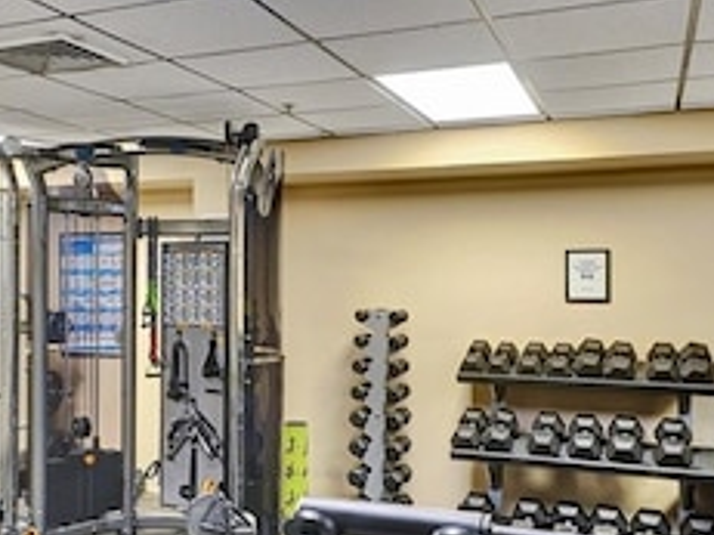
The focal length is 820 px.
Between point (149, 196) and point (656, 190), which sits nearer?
point (656, 190)

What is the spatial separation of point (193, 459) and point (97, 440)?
565 millimetres

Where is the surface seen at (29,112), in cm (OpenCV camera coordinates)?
(-180, -84, 425)

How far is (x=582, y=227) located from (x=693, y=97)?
43.6 inches

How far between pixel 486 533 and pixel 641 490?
3.70m

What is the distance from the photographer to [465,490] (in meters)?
5.26

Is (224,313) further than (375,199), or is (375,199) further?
(375,199)

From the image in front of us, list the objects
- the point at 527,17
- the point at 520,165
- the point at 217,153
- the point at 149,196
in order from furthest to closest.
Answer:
1. the point at 149,196
2. the point at 520,165
3. the point at 217,153
4. the point at 527,17

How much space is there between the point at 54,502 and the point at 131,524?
1.40 ft

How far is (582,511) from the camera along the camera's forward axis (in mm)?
4611

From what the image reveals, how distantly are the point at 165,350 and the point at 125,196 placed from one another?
35.6 inches

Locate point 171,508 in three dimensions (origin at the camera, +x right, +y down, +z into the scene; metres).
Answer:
(-1.16, 1.47, 4.85)

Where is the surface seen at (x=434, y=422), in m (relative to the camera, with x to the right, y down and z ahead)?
(0.45, 0.99, 5.31)

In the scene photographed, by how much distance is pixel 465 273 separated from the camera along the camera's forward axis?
5289 mm

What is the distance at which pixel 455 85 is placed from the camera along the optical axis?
153 inches

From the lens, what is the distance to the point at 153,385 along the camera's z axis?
5.73 m

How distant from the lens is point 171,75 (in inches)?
140

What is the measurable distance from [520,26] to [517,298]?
2473mm

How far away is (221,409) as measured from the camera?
176 inches

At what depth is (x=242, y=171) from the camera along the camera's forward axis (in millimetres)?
3845

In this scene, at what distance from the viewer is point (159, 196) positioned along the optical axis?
232 inches

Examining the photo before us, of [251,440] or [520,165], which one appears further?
[520,165]

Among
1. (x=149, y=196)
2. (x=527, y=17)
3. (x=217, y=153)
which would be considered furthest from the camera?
(x=149, y=196)
